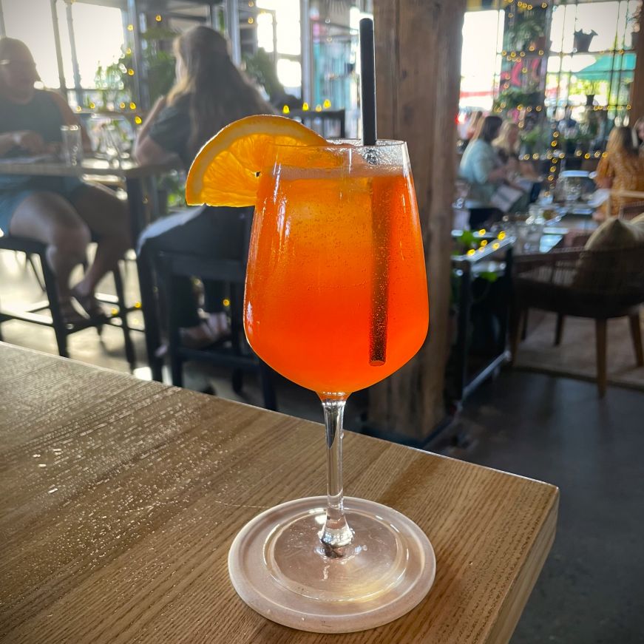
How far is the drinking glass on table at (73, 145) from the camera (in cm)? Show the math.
Endpoints: (69, 125), (74, 166)
Real span ≈ 16.9 cm
Span in pixels = sqrt((74 - 69)^2 + (166 - 125)^2) = 41 px
Focal length ≈ 630 px
Distance from the camera = focal length * real span / span in pixels = 630 * 16.9 / 41 = 259.7 cm
